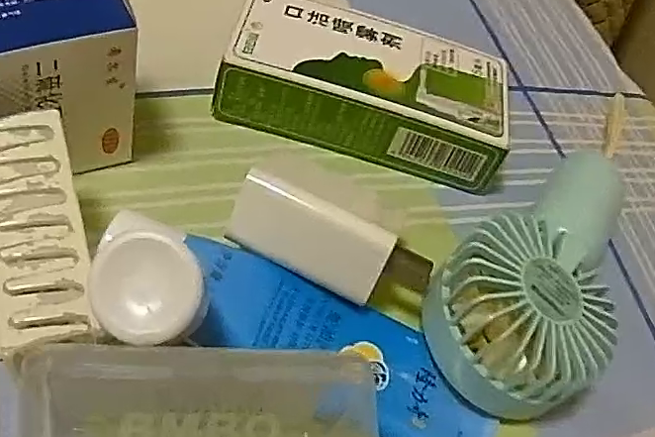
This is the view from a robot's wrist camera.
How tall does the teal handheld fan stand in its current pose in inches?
As it sits, the teal handheld fan is 1.6 inches tall.
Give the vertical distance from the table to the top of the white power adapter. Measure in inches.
The top of the white power adapter is 1.5 inches above the table.
